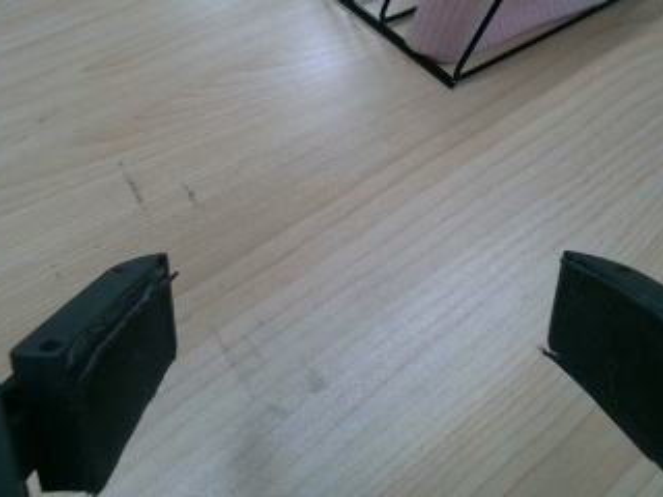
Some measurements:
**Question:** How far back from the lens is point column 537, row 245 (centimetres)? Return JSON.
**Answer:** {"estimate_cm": 18.8}

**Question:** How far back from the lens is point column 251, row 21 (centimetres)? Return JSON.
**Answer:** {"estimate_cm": 27.0}

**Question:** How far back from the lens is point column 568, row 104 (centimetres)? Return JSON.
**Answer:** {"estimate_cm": 23.2}

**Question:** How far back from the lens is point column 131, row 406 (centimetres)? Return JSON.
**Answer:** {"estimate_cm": 7.7}

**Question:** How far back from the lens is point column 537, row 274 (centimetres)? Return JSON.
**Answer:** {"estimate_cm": 18.0}

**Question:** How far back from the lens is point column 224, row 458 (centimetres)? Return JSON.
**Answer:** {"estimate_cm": 14.4}

